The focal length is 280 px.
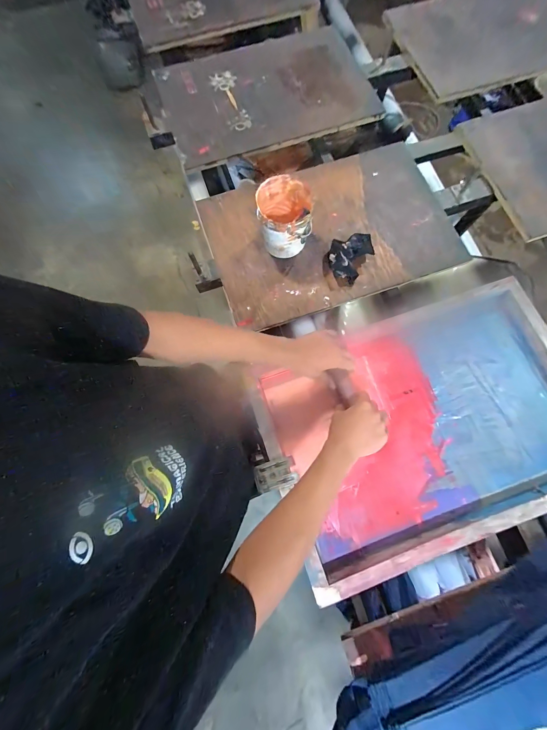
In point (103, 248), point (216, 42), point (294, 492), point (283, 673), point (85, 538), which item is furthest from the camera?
point (103, 248)

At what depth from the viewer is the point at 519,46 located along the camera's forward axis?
1.050m

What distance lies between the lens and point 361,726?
0.432 m

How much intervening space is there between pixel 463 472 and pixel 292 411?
36.9 cm

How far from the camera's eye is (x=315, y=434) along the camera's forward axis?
1.869 feet

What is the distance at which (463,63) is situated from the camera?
109.1 centimetres

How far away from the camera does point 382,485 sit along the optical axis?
1.845ft

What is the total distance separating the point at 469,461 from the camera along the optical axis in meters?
0.572

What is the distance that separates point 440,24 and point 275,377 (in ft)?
4.748

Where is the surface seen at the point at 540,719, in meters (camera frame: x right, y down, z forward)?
(0.401, 0.532, 0.416)

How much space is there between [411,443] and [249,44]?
133.8cm

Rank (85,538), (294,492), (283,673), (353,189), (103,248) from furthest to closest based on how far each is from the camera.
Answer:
(103,248) > (283,673) > (353,189) > (294,492) > (85,538)

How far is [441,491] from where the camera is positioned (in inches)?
21.85

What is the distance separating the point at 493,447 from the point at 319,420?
36.9 cm

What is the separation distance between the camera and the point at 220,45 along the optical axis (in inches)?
36.63

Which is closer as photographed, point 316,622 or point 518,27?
point 518,27

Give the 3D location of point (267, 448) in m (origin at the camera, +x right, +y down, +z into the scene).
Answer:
(-0.012, 0.166, 0.550)

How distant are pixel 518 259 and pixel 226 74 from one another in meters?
1.894

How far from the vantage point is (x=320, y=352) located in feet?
1.591

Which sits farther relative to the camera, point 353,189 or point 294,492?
point 353,189

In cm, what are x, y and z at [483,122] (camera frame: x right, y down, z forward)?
(61.8, -71.3, 81.6)

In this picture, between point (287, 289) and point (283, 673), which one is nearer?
point (287, 289)

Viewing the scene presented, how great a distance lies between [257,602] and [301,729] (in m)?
1.828
